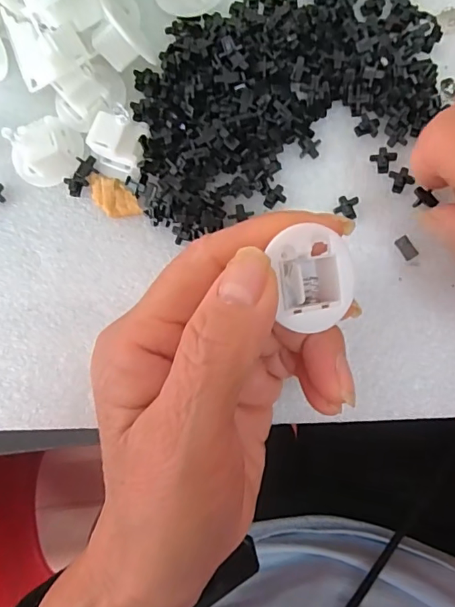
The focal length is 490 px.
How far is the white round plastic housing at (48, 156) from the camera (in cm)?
21.2
